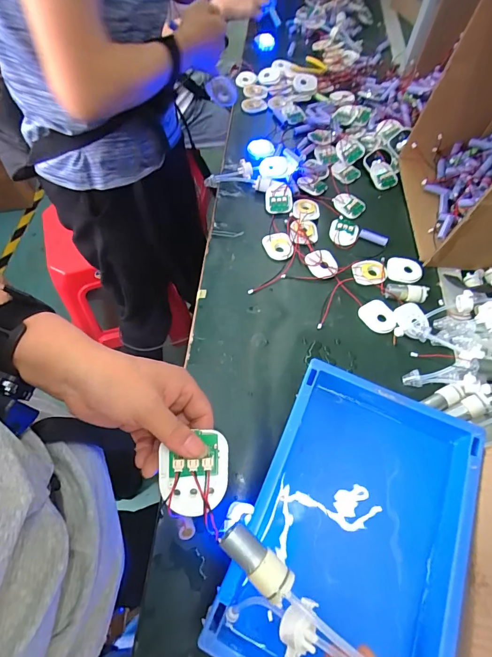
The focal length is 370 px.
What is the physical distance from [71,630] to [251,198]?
2.197 ft

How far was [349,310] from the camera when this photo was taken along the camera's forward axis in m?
0.595

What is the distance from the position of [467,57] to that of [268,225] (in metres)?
0.398

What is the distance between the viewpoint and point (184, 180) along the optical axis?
739 millimetres

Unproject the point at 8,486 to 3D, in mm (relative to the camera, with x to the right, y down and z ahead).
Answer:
(-135, 90, 209)

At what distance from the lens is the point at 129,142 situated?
573 mm

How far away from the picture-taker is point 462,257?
2.011 ft

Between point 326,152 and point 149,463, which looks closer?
point 149,463

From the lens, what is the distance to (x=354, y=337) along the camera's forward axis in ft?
1.889

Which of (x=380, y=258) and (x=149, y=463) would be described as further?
(x=380, y=258)

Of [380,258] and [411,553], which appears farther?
[380,258]

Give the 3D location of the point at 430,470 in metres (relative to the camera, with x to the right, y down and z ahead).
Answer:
(0.221, 0.171, 0.439)

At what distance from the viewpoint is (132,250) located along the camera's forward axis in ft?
2.165

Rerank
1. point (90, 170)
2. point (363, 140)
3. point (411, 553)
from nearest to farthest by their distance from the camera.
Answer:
point (411, 553)
point (90, 170)
point (363, 140)

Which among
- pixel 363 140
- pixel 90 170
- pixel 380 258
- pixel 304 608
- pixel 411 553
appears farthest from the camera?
pixel 363 140

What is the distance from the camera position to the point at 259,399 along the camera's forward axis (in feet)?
1.702

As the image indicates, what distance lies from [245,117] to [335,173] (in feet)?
0.875

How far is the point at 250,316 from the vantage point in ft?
1.926

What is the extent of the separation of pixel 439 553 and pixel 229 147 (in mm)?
785

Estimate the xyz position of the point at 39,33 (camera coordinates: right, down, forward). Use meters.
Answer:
(-0.233, -0.332, 0.412)

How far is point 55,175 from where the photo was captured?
0.582 m

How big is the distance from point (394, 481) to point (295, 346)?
8.89 inches

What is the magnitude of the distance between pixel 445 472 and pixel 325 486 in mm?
143
